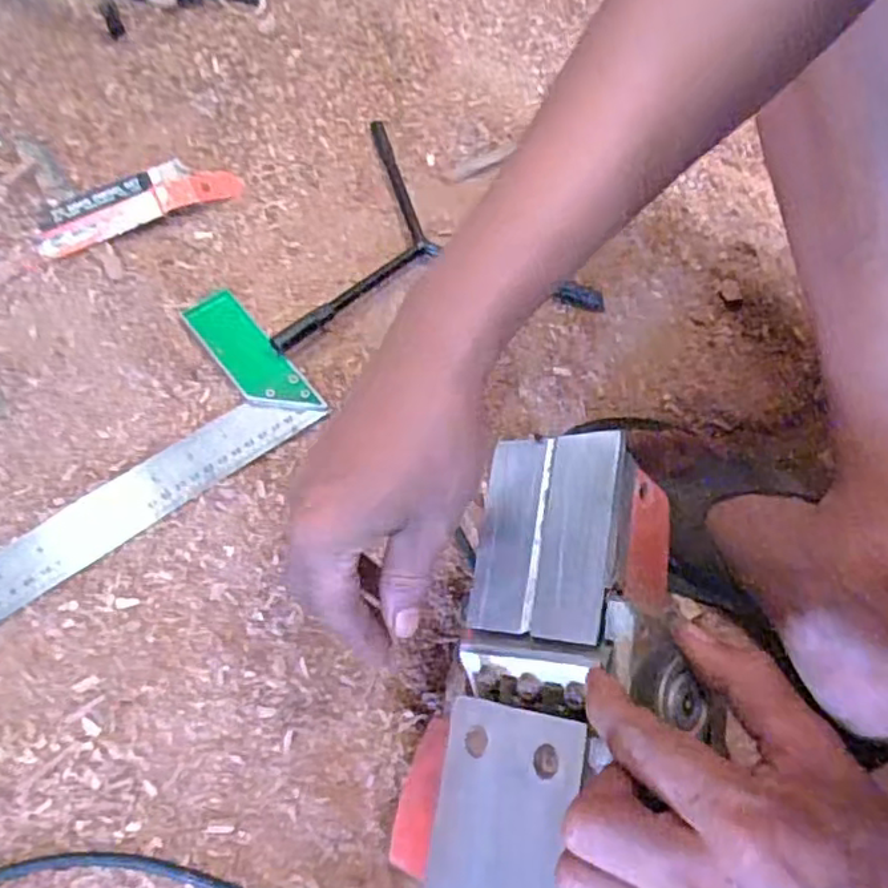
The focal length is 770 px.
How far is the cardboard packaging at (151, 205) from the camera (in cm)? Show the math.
Opposite edges: (35, 250), (240, 179)
True size ≈ 16.9 cm
Size in pixels = √((240 - 35)² + (250 - 179)²) = 217 px
Depth = focal length · true size / size in pixels = 770 · 16.9 / 217 = 60.0 cm
